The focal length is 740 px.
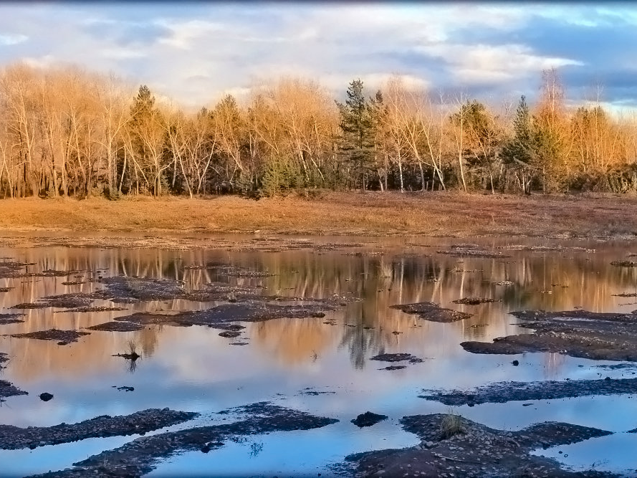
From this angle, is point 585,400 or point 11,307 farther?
point 11,307

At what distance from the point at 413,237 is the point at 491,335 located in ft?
114

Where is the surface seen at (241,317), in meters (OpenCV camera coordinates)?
(-2.46, 2.51, 23.65)

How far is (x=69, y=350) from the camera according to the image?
19.1m

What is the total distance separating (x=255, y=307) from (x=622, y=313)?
12.0m

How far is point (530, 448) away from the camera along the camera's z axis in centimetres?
1220

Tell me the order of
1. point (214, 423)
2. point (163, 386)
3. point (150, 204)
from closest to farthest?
point (214, 423) → point (163, 386) → point (150, 204)

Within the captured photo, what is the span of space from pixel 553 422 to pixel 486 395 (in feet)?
6.20

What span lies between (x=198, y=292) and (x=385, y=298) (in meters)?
7.19

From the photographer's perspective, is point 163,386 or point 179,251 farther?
point 179,251

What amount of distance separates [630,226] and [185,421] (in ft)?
170

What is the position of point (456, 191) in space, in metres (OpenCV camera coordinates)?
(14.43, -4.96, 78.23)

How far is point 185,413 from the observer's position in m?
14.1

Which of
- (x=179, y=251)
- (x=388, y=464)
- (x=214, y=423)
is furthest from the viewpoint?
(x=179, y=251)

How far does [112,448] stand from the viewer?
480 inches

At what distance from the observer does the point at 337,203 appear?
236 feet

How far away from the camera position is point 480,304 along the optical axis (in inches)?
1039

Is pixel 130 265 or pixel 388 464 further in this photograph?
pixel 130 265

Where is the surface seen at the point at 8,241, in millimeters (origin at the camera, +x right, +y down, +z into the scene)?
(-22092, 205, 52873)

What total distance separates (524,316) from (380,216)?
131 ft

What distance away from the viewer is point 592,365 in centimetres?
1778

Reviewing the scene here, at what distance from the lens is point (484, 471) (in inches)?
436

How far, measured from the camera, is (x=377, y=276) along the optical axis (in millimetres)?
33583
